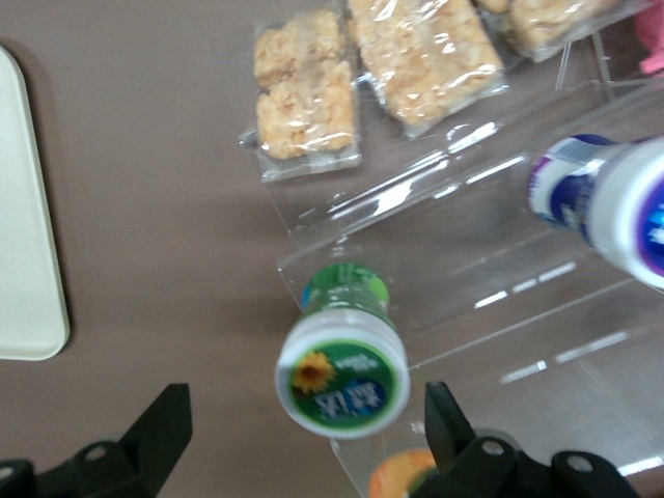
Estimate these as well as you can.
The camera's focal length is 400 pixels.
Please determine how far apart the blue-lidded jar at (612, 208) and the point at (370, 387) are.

4.4 in

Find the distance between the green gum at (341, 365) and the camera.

6.3 in

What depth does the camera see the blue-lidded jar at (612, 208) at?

5.6 in

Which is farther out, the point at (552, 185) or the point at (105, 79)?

The point at (105, 79)

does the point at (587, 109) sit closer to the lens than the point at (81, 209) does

Yes

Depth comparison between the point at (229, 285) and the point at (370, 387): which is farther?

The point at (229, 285)

